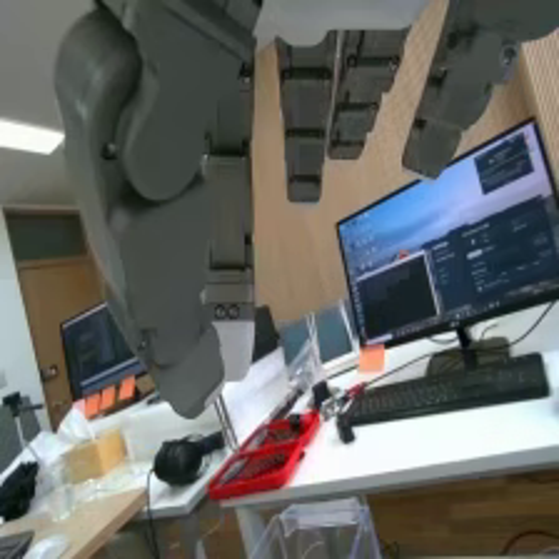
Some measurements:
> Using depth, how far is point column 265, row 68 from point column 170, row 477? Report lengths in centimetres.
264.3
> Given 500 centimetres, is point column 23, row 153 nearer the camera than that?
yes
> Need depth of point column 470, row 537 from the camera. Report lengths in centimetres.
141.1
